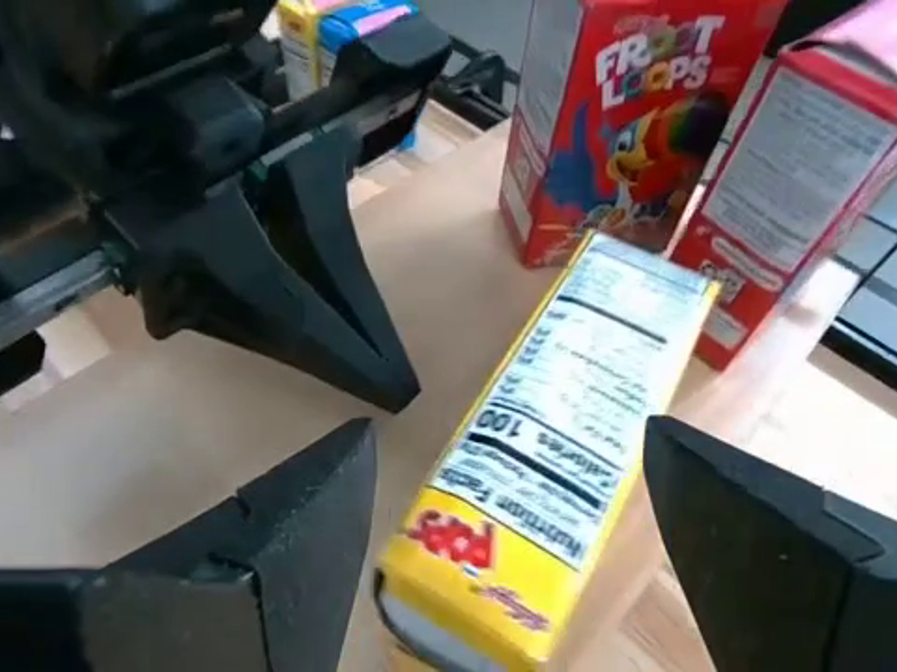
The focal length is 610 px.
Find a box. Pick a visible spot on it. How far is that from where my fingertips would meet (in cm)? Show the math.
Where the fingertips would meet: pixel (520, 439), depth ≈ 10.9 cm
Box: pixel (492, 553), depth ≈ 11.7 cm
Forward = object depth - fingertip depth = 11.7 - 10.9 = 0.8 cm
Right of the fingertips ≈ -0.5 cm
Down from the fingertips ≈ 2.4 cm
Straight-line distance = √(forward² + right² + down²) = √(0.8² + (-0.5)² + 2.4²) = 2.6 cm
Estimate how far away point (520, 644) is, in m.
0.109
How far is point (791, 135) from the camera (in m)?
0.173
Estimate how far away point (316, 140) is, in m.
0.167
